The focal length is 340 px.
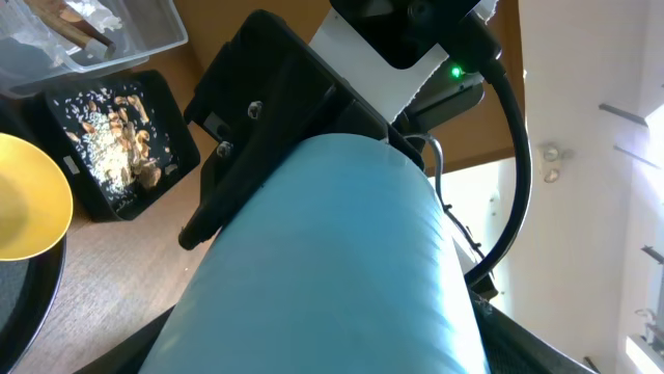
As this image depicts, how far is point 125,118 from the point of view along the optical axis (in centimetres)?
53.9

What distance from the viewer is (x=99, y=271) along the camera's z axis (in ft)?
1.410

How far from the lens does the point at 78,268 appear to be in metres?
0.405

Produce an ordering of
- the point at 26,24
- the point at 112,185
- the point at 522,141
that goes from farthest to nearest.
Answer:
1. the point at 112,185
2. the point at 26,24
3. the point at 522,141

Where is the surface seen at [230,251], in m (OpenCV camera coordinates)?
(-0.020, 0.013, 0.068)

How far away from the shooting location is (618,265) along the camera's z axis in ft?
9.565

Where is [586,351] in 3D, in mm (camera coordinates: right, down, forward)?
(2509, 1620, 3295)

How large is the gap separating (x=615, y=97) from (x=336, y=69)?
315.2cm

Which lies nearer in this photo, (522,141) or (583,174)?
(522,141)

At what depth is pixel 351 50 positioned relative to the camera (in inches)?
5.37

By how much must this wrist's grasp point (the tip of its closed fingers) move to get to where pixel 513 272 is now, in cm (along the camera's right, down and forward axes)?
(166.7, 75.3, 300.3)

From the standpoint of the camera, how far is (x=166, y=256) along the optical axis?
1.835 ft

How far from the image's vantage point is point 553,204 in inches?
110.51

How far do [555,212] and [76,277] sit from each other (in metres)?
3.274

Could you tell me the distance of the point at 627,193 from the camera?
2.680 m

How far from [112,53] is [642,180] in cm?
330.3

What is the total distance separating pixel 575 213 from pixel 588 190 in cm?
21.7

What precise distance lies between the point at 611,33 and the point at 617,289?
2.194 metres

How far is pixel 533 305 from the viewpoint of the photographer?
3192mm

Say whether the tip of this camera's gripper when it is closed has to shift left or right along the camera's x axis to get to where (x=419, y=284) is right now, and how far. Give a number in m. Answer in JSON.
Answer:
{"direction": "right", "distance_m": 0.017}

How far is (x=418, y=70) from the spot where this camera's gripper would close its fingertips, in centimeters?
9.5

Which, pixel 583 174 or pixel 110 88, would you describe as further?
pixel 583 174

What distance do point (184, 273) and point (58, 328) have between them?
9.14 inches

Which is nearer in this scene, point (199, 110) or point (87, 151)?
point (199, 110)

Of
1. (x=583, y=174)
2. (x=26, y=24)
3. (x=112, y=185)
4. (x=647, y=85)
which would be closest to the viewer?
(x=26, y=24)

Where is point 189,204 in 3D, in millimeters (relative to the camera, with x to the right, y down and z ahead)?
(-284, 33, 664)

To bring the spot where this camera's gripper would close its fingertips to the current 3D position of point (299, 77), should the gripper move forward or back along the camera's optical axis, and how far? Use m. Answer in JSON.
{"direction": "forward", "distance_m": 0.019}
